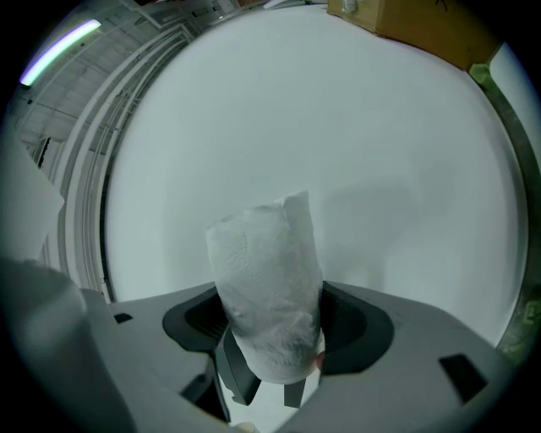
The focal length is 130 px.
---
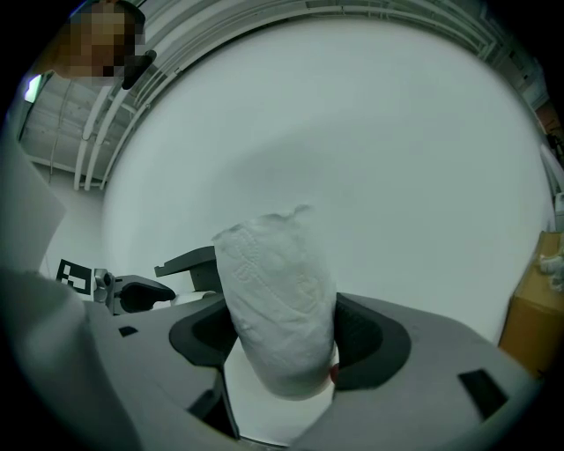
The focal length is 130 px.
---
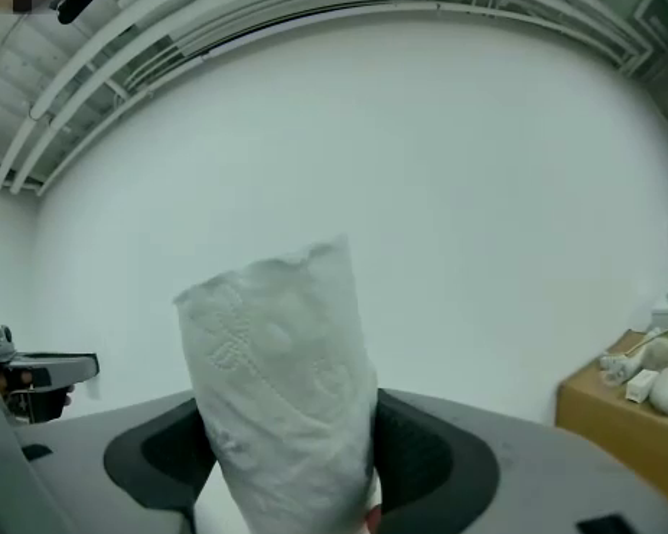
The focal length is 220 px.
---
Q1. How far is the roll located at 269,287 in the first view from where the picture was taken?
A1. Looks like 74 millimetres.

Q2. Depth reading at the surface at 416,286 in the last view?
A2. Maybe 661 millimetres.

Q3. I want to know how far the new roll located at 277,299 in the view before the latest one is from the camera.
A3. Looks like 75 millimetres.

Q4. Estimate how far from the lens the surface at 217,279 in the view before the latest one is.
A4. The depth is 257 millimetres.

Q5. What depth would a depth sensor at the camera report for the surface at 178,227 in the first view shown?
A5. 234 millimetres from the camera.

